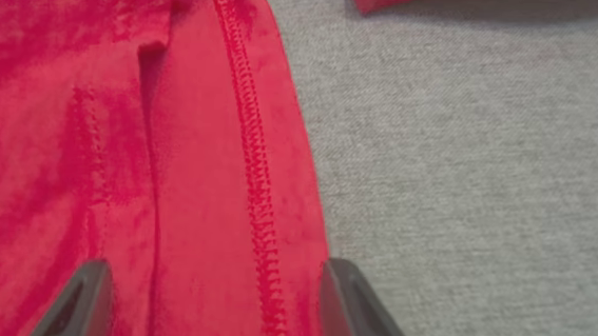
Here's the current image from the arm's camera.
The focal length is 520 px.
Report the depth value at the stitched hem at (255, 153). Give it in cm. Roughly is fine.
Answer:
Depth: 13 centimetres.
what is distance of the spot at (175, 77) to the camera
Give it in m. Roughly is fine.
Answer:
Close to 0.15 metres.
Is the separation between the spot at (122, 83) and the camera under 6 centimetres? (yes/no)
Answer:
No.
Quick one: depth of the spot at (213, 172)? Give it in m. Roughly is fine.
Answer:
Somewhere near 0.13 metres.
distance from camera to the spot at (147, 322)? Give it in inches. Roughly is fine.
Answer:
4 inches, roughly.
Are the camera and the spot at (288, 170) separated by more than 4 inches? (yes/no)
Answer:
Yes.
